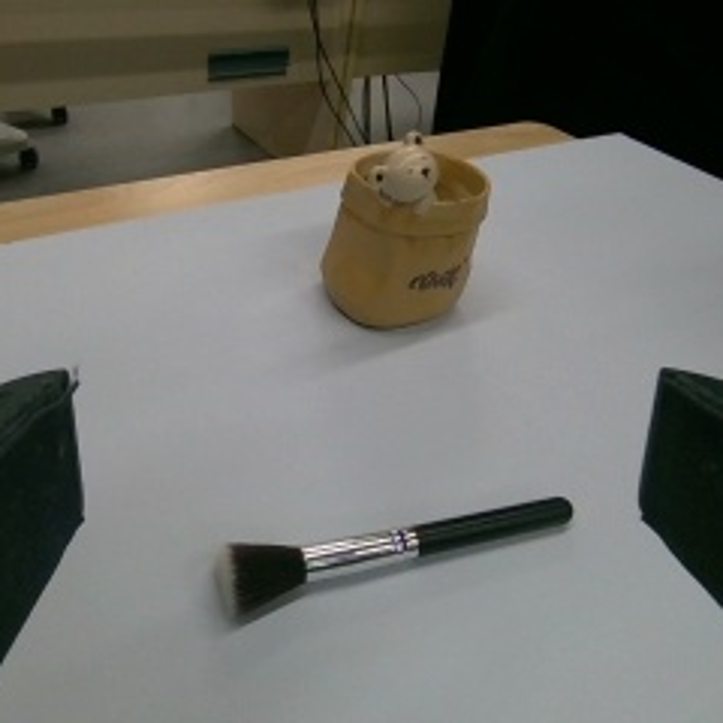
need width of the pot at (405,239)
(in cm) For the pot at (405,239), the width is 7.5 centimeters.
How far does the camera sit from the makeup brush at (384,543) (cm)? The estimated depth of the makeup brush at (384,543) from the camera is 24.7 centimeters.
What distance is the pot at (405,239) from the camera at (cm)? The pot at (405,239) sits 33.2 centimeters from the camera.
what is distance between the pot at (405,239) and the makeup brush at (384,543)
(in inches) Between the pot at (405,239) and the makeup brush at (384,543), the distance is 6.2 inches.
